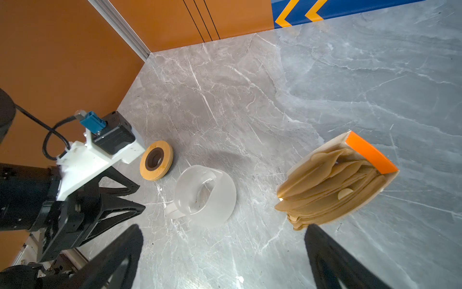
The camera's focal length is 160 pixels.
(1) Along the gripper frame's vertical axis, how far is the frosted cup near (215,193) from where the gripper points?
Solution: You'd move 0.101m down.
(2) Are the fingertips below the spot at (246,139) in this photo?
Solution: Yes.
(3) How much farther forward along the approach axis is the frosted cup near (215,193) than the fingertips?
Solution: Close to 0.134m.
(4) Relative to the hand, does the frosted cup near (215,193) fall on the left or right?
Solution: Left!
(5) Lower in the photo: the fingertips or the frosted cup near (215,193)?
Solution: In the photo, the fingertips appear lower than the frosted cup near (215,193).
